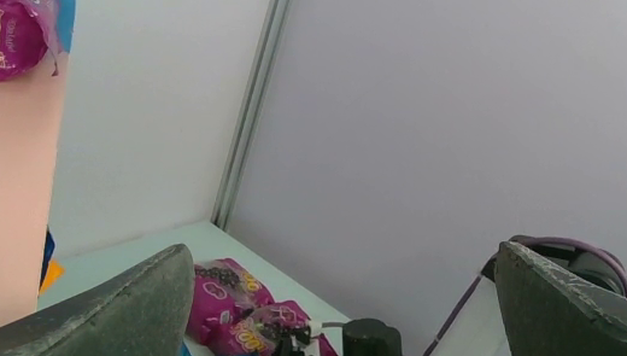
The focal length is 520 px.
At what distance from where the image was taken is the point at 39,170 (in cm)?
30.9

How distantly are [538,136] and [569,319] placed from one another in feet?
2.471

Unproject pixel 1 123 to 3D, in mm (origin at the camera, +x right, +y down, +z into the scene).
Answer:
(-199, -34, 345)

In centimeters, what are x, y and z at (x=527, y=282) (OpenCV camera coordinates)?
(5.1, 2.5, 11.9)

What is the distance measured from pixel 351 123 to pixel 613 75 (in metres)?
0.436

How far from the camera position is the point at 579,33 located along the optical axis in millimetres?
734

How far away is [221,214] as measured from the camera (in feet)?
3.781

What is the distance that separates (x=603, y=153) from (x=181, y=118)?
0.702m

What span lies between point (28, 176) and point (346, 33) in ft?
2.406

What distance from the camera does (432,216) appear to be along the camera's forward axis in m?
0.891

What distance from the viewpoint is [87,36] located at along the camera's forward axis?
746mm

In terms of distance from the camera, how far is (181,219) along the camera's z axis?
108.2cm

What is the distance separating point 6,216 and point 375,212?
0.745 m

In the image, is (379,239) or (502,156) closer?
(502,156)

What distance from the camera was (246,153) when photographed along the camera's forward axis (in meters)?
1.110

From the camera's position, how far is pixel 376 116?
930 mm

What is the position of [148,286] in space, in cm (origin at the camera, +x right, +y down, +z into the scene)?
(-3.7, 2.4, 11.9)

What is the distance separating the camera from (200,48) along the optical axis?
91.8cm

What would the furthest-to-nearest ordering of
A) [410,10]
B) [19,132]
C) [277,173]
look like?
[277,173], [410,10], [19,132]

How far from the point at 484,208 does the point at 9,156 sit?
70.0 centimetres

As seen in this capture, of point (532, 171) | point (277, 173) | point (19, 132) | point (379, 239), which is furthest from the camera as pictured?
point (277, 173)

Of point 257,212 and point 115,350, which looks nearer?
point 115,350
